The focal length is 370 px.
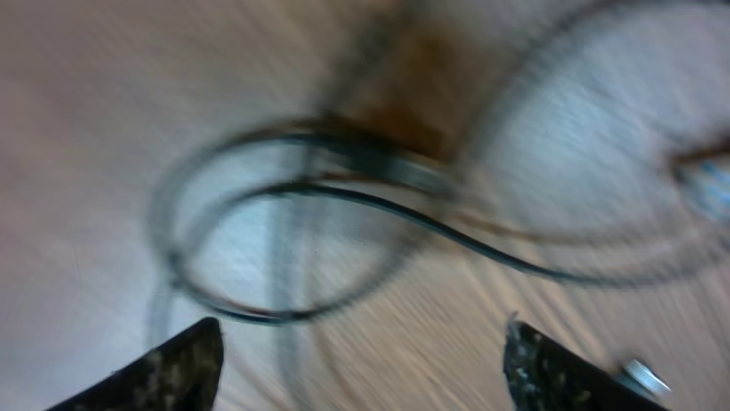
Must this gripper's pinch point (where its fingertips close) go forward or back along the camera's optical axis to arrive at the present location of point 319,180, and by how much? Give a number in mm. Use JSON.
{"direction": "forward", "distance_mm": 34}

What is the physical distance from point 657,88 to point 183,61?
141 mm

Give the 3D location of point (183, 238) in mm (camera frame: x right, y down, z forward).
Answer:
(-73, 13, 148)

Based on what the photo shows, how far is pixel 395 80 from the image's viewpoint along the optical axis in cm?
11.1

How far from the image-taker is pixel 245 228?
142 mm

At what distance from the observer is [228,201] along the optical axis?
137 mm

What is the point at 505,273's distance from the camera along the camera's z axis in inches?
5.44

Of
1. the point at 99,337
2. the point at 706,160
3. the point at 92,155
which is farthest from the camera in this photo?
the point at 99,337

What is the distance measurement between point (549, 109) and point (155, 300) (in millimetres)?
175

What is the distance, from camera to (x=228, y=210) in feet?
0.457

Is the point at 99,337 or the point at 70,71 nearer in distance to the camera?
the point at 70,71

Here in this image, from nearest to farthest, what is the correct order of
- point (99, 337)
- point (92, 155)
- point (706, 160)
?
point (706, 160)
point (92, 155)
point (99, 337)

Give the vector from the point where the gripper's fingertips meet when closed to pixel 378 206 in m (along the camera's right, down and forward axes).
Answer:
(0.005, -0.034, 0.036)

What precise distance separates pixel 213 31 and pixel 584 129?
11.5 cm

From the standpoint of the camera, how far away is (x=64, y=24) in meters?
0.115

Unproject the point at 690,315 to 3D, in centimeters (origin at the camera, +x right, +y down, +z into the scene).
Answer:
(12.2, 4.1, 13.8)

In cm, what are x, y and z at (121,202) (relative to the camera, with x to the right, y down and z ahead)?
(-9.6, -0.2, 14.4)

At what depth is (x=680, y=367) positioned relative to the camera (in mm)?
150

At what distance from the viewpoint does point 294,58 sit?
0.111m

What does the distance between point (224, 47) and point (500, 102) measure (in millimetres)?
85

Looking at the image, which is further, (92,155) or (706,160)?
(92,155)

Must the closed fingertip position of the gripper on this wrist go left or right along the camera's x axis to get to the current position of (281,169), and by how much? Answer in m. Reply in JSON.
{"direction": "left", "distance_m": 0.029}

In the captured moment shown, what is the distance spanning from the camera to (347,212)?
0.134 m

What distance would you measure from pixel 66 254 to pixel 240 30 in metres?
0.129

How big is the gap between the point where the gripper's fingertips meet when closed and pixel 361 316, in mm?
63

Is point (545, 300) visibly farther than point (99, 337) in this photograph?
No

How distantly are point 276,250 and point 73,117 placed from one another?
0.085 meters
